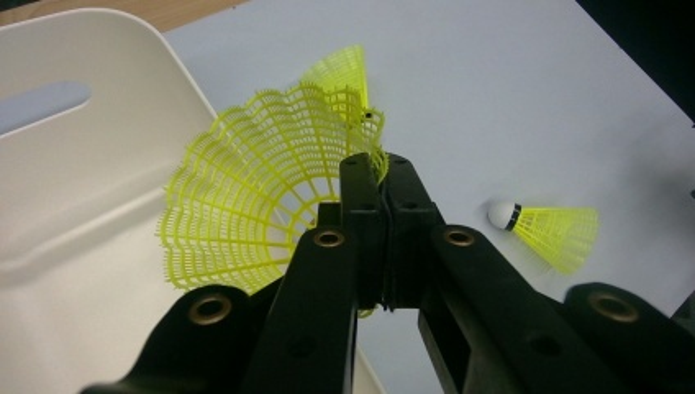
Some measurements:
Any idea how far point (143, 219) is from point (500, 155)?
Options: 0.65 m | 0.18 m | 0.34 m
0.34 m
depth from camera for point (407, 38)
Options: 0.60 m | 0.91 m | 0.40 m | 1.37 m
0.40 m
What is the depth value of point (500, 155)?
Options: 0.21 m | 0.63 m | 0.37 m | 0.13 m
0.37 m
Need depth of point (317, 296) from the camera.
Options: 0.06 m | 0.15 m | 0.10 m
0.06 m
Let me know the depth of point (143, 219).
Options: 0.28 m | 0.18 m
0.28 m
depth of point (502, 222)
Options: 0.32 m | 0.57 m | 0.99 m | 1.73 m
0.32 m
What distance separates point (317, 296) from point (502, 222)?
Options: 0.17 m | 0.30 m
0.30 m
How far away does point (589, 91) sit from the point where this was shot?
Options: 0.87 m | 0.42 m
0.42 m
